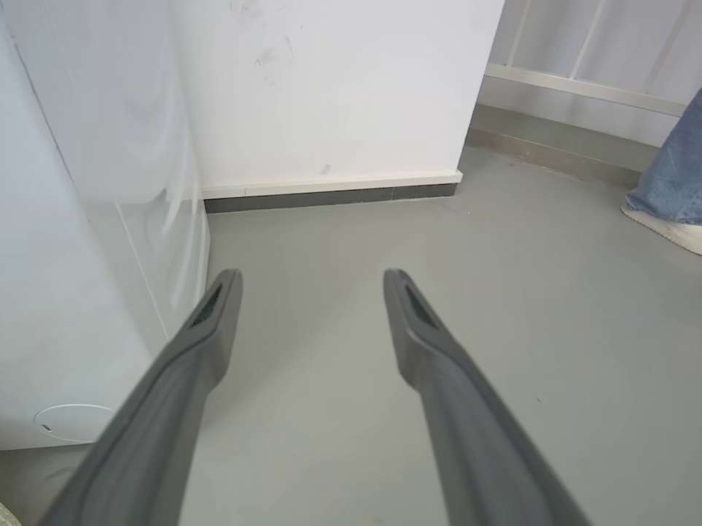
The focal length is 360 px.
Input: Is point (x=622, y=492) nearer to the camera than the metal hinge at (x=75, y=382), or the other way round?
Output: not in frame
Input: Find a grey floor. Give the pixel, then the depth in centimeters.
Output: (x=499, y=328), 72.9cm
